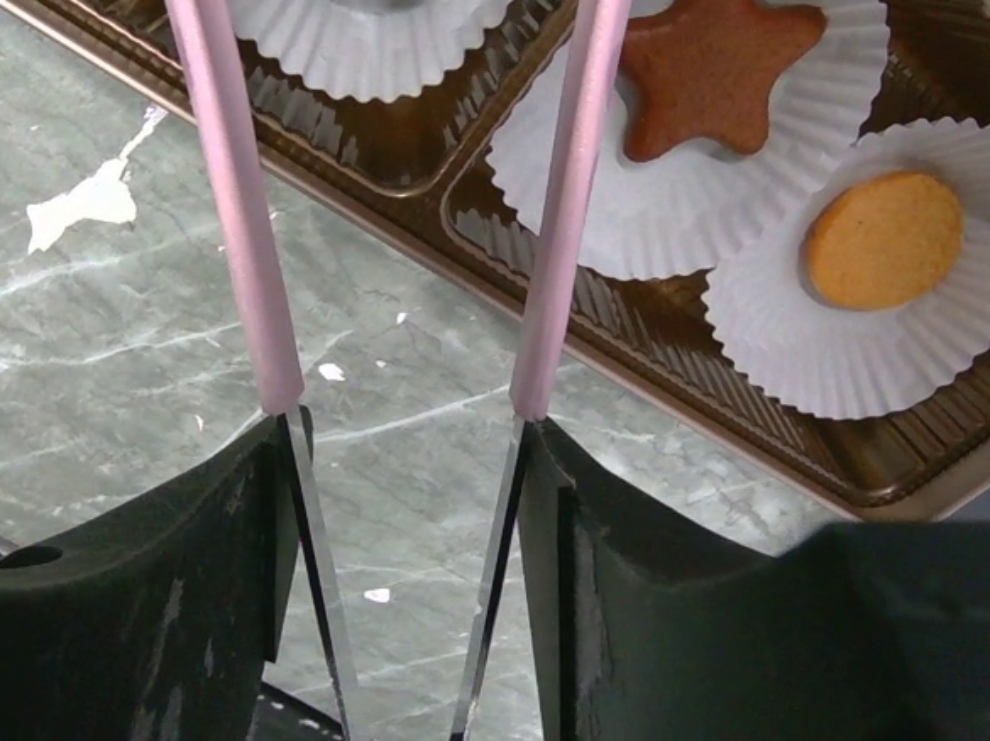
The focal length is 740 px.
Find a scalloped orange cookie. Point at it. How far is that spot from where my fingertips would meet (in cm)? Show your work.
Where the fingertips would meet: at (413, 424), depth ≈ 14.9 cm
Scalloped orange cookie: at (884, 237), depth ≈ 20.1 cm
Forward = object depth − fingertip depth = 20.1 − 14.9 = 5.2 cm
Right of the fingertips ≈ 12.8 cm
Down from the fingertips ≈ -4.5 cm
Distance = √(forward² + right² + down²) = √(5.2² + 12.8² + (-4.5)²) = 14.5 cm
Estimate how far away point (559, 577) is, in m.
0.094
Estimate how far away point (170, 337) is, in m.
0.215
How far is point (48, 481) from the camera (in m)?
0.242
